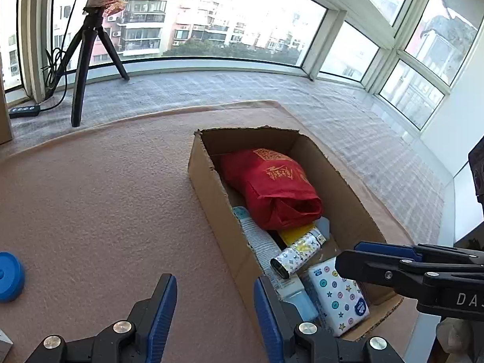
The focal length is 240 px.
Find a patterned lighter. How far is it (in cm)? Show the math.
Location: (297, 256)
Endpoints: (291, 243), (307, 262)
Span in the image = sqrt((307 - 291)^2 + (262 - 243)^2) = 25 px
True span ≈ 2.3 cm
Distance = focal length * true span / span in the image = 240 * 2.3 / 25 = 22.1 cm
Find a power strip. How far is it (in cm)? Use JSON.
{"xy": [24, 111], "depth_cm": 30.3}
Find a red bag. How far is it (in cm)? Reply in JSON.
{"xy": [273, 188], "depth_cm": 24.2}
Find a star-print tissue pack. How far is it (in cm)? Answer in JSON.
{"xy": [339, 299], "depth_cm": 20.8}
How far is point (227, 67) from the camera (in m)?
0.581
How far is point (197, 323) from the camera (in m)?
0.203
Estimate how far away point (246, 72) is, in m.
0.629
